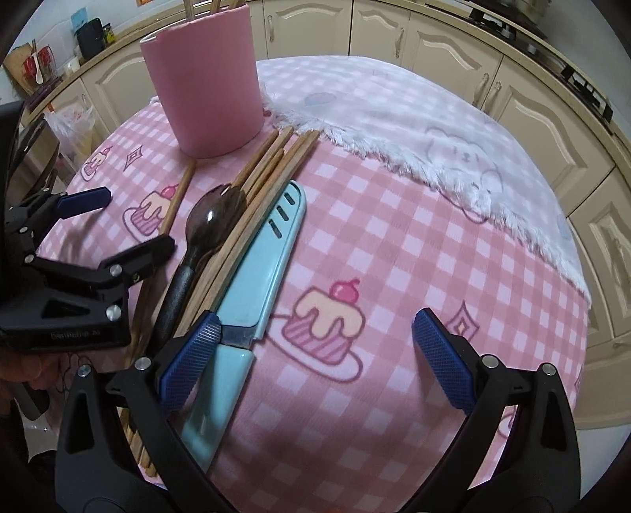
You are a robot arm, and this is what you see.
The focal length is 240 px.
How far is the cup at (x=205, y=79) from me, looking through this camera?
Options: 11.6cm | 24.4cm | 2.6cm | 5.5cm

11.6cm

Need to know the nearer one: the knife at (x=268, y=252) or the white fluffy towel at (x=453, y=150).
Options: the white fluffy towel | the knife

the knife

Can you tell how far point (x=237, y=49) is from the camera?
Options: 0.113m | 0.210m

0.113m

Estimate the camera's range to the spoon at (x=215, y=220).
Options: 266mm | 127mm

127mm

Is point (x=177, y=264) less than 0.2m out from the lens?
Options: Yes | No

Yes

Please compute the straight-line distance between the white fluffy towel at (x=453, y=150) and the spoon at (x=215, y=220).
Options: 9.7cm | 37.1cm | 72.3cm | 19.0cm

19.0cm

